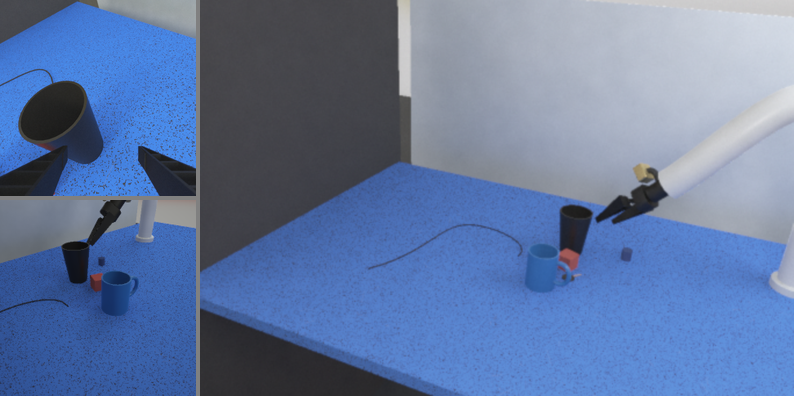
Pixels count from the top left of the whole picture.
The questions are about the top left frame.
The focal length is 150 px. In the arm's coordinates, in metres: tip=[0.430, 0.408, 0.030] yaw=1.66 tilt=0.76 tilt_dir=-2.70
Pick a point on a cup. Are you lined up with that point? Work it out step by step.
Cup: at (58, 117)
Spot straight below the gripper: (121, 176)
Error right in the image ≈ -0.073 m
Error up in the image ≈ 0.069 m
Image right, in the arm's axes = (cos(yaw), sin(yaw)) = (cos(1.66), sin(1.66)) = (-0.089, 0.996)
Image up, in the arm's axes = (-sin(yaw), cos(yaw)) = (-0.996, -0.089)
Move = error right * image right + error up * image up = -0.073 * (-0.089, 0.996) + 0.069 * (-0.996, -0.089) = (-0.062, -0.079) m
Target = tip + move = (0.430, 0.408) + (-0.062, -0.079) = (0.368, 0.329) m
Distance to move = sqrt((-0.062)^2 + (-0.079)^2) = 0.100 m
Lined up (within 0.02 m)? 0.100 >= 0.02, so no
